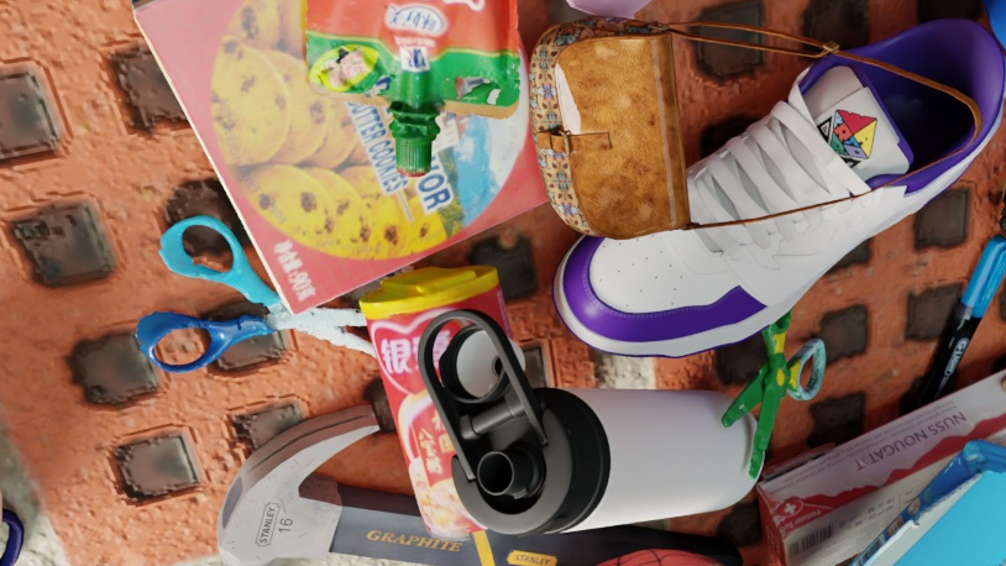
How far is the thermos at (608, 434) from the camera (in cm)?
55.7
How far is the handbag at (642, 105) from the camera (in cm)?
45.5
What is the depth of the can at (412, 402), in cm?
55.6
